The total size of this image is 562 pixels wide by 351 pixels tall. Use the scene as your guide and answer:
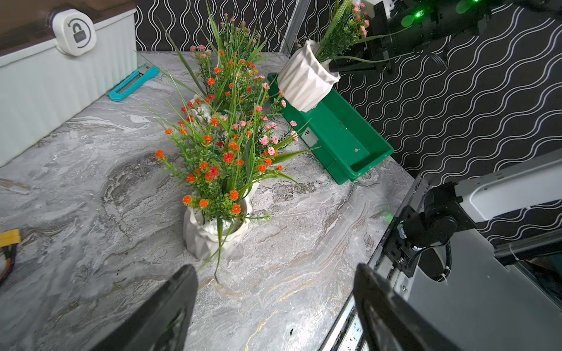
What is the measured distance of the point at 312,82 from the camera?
319 mm

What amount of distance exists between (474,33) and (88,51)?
568mm

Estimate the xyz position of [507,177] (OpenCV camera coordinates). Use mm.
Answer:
(370, 18, 314)

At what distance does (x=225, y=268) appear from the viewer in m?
0.291

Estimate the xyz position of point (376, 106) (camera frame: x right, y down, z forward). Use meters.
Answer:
(0.370, -0.209, 0.728)

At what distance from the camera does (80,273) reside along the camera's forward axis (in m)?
0.230

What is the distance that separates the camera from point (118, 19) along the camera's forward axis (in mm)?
343

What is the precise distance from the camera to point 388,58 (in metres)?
0.314

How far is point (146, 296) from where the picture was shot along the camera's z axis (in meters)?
0.240

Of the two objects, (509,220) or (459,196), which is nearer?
(459,196)

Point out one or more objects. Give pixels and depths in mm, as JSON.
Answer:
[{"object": "counter", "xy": [91, 213], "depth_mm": 267}, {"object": "tilted pink-flowered pot", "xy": [305, 80], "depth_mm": 321}, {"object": "green storage box", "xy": [359, 142], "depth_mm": 661}]

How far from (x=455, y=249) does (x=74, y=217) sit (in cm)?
80.5

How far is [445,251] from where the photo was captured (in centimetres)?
45.7

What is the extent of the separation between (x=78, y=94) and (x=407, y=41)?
0.525 meters

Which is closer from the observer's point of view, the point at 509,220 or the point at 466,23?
the point at 466,23

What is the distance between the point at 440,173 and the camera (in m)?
0.656

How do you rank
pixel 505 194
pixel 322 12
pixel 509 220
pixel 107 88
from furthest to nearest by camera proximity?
pixel 322 12 → pixel 509 220 → pixel 107 88 → pixel 505 194

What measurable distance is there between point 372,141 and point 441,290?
391 millimetres
